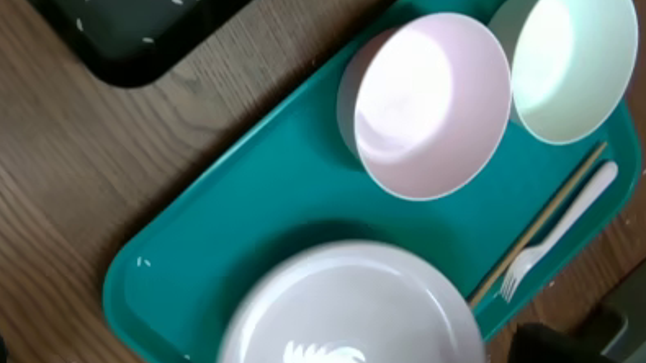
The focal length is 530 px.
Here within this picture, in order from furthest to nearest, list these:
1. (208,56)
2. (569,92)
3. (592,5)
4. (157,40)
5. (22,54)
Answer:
(569,92) → (592,5) → (208,56) → (157,40) → (22,54)

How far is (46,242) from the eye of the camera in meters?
0.303

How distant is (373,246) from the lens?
383mm

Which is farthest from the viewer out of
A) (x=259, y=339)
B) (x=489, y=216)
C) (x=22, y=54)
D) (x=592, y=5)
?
(x=489, y=216)

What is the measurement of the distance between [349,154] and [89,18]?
0.636ft

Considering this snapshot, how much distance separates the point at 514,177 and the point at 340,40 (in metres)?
0.206

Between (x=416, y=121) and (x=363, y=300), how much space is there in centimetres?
13.4

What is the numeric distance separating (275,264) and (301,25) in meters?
0.166

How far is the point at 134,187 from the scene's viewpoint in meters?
0.317

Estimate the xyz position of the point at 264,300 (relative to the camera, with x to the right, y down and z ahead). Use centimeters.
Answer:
(-4.1, 8.0, 36.0)

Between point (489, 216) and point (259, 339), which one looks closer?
point (259, 339)

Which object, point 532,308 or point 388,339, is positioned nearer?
point 388,339

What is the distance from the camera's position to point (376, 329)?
406mm

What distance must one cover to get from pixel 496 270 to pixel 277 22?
299 mm

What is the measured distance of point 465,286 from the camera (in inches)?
18.97

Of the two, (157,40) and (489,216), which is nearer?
(157,40)

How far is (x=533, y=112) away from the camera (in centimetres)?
42.4

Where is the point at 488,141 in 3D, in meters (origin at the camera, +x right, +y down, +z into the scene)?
(0.110, -0.028, 0.376)

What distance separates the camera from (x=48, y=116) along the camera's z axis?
280 millimetres

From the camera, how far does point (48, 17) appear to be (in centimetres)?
25.9

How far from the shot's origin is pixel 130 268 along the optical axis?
0.329 metres

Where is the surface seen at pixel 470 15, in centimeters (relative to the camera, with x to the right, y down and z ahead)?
(10.4, -11.9, 39.0)

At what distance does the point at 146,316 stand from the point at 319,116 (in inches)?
6.96
